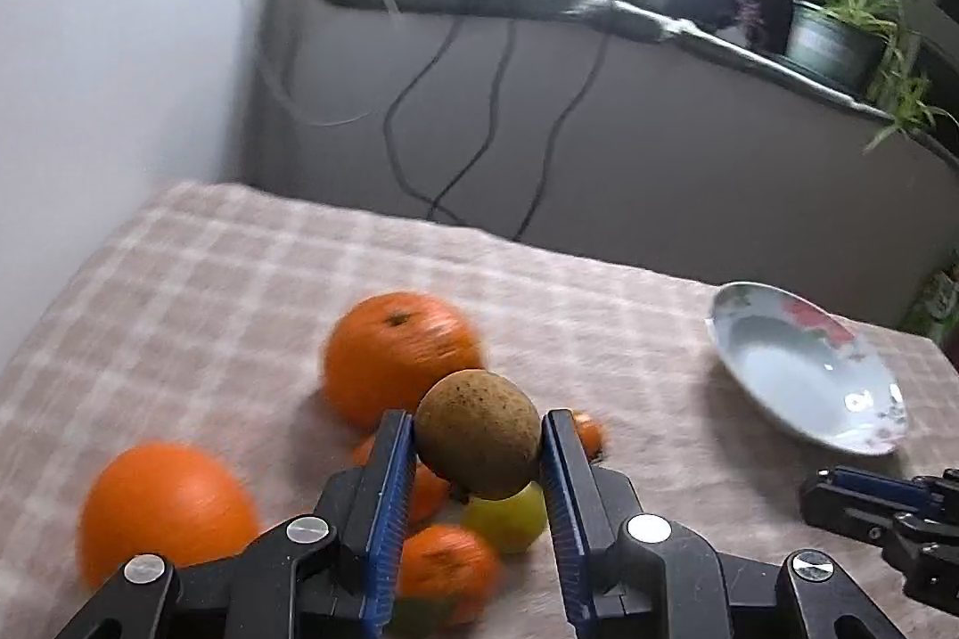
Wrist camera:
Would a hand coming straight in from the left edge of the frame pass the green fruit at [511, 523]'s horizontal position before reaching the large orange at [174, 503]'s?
No
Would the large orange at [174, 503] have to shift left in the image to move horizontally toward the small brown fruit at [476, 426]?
No
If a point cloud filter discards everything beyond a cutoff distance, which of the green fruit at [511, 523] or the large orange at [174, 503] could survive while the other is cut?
The large orange
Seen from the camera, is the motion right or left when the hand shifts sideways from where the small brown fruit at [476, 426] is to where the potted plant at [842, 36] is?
Right
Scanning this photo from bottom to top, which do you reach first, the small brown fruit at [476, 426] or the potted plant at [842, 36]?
The small brown fruit
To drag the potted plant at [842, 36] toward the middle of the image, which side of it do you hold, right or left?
Left
